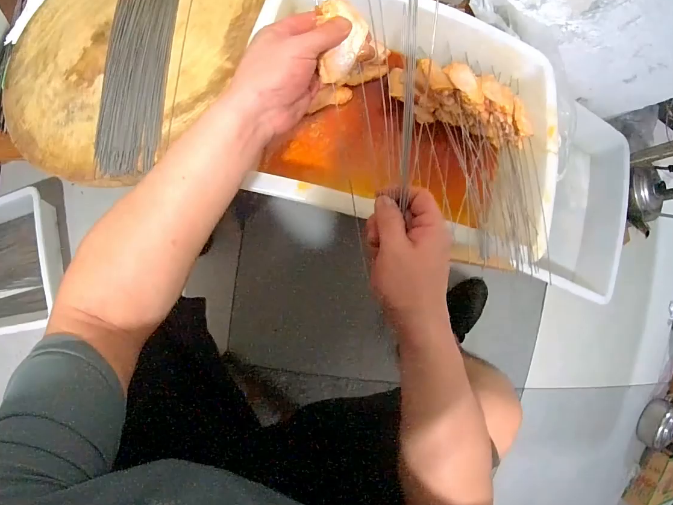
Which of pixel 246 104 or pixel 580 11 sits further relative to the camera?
pixel 580 11

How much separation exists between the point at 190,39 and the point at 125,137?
163mm

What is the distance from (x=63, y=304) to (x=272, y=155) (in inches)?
13.58

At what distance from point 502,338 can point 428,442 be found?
2.108 feet

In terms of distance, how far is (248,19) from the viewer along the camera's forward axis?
0.42 m

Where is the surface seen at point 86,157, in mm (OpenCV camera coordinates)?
(-319, -129, 389)

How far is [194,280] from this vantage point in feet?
2.52

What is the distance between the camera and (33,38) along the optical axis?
0.38 m

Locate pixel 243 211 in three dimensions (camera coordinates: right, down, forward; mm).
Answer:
(-204, -91, 796)

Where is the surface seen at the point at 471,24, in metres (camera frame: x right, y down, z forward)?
(0.195, -0.319, 0.424)

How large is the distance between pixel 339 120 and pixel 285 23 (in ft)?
0.76

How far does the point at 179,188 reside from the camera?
25.8 centimetres

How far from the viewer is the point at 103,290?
0.774 feet

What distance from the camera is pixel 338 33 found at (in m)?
0.26

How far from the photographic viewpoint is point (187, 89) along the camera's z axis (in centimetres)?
41.5

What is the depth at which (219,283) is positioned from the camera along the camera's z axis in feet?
2.54

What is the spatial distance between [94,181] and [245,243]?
42.5cm

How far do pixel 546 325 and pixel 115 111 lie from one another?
1055 mm

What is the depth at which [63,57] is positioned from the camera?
1.277ft
